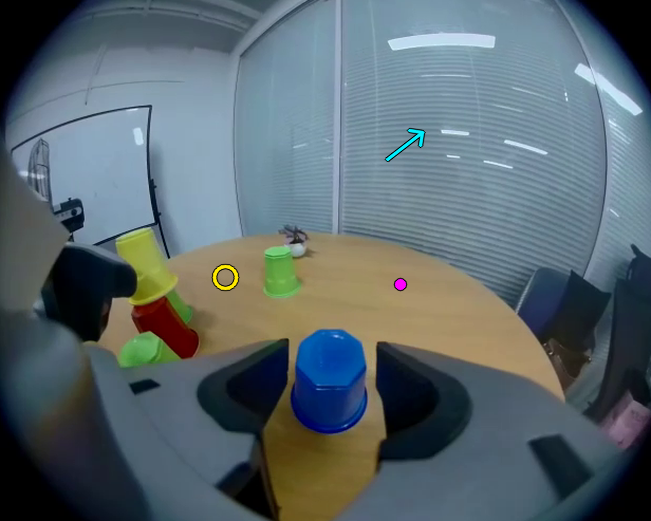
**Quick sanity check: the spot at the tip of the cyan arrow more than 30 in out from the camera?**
no

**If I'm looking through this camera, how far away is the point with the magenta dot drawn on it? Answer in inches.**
It's about 12.9 in away.

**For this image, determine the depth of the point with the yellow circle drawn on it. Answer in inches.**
Depth: 13.6 in.

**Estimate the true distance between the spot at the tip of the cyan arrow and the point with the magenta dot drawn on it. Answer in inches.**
It's about 21.6 in.

